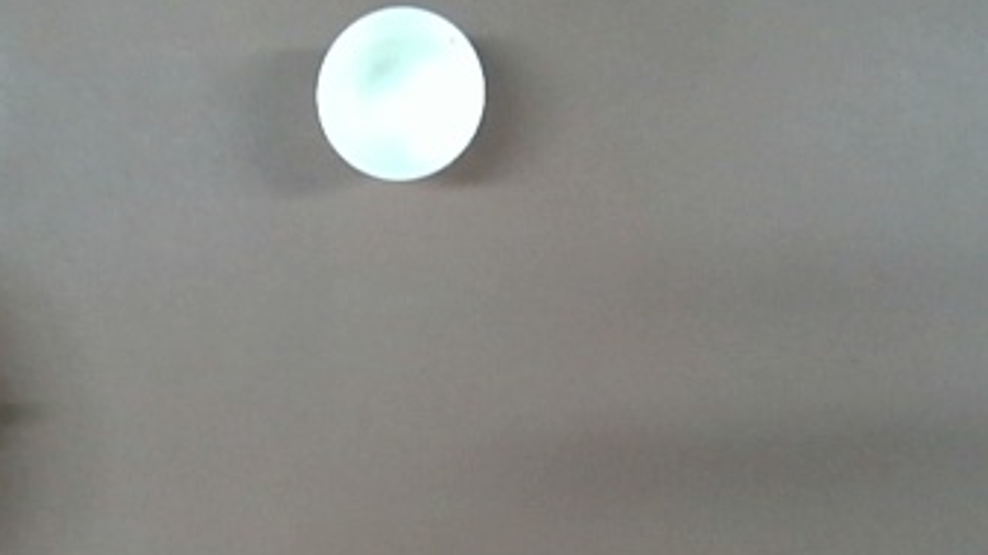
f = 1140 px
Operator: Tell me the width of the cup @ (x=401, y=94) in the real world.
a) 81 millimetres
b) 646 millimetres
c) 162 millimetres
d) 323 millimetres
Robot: a
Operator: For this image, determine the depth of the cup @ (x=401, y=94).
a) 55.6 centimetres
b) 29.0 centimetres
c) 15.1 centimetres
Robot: a
